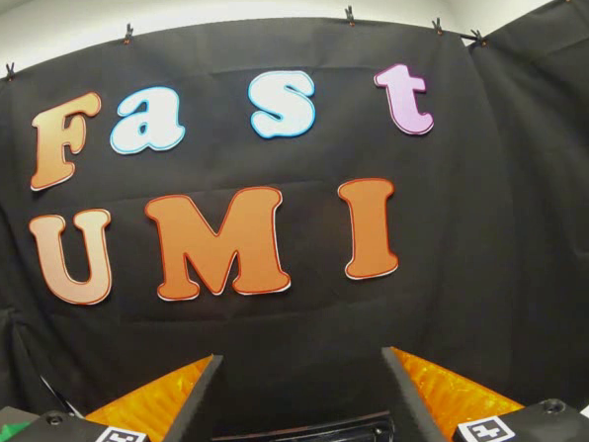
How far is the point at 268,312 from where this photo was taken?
0.846 meters

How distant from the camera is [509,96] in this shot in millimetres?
970

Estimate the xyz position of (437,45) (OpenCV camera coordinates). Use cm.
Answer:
(59.8, -84.9, 104.4)

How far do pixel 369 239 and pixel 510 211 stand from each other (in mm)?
605

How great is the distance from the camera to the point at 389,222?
3.008 feet

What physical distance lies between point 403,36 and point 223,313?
1322 mm

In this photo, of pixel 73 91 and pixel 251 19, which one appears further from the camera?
pixel 251 19

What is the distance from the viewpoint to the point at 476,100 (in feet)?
3.364

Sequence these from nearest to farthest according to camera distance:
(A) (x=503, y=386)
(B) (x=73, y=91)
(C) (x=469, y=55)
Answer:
(B) (x=73, y=91), (A) (x=503, y=386), (C) (x=469, y=55)

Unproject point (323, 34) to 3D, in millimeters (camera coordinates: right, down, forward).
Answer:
(101, -771, 953)

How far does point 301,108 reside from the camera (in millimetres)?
908

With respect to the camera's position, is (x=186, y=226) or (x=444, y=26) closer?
(x=186, y=226)

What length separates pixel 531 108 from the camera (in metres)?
0.903

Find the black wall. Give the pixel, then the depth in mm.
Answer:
(548, 255), 863 mm

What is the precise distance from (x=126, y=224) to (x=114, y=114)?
0.394 m

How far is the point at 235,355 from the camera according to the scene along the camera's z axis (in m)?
0.824

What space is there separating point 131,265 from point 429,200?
3.005 ft

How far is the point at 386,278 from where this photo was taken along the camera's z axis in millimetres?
903
